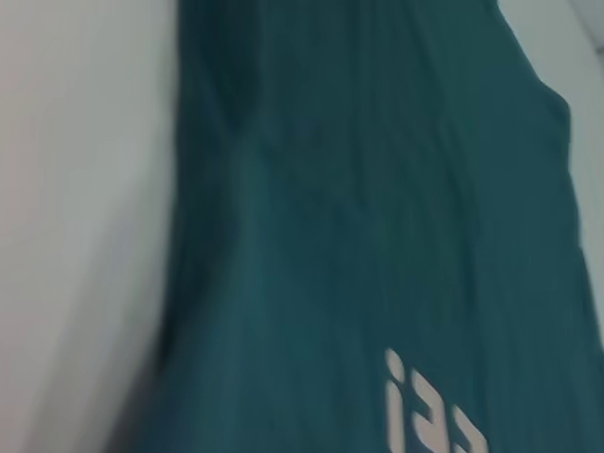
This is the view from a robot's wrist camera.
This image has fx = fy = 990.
estimated 3D distance, the surface at 47,424 to the surface at 236,294: 72 mm.
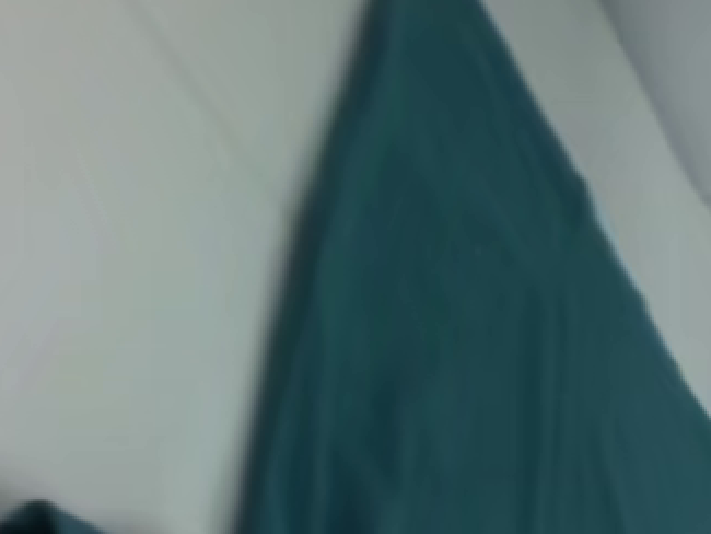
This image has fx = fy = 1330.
estimated 3D distance, the surface at 121,106 to the surface at 208,377: 74 mm.
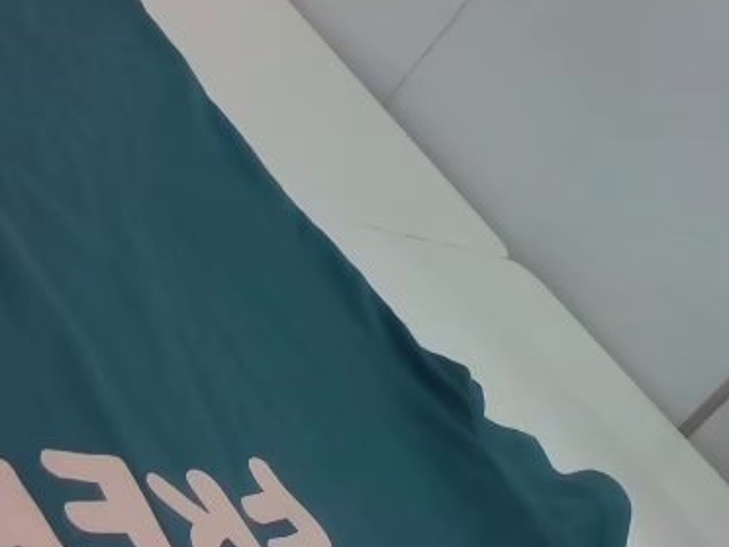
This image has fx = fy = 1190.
estimated 3D distance, the surface at 673,173 to the surface at 541,416: 280 mm.
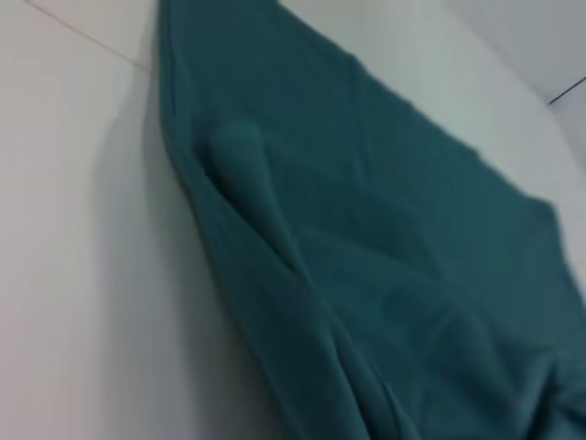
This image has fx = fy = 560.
estimated 3D distance, the surface at 357,37 to the surface at 525,168: 317 mm.
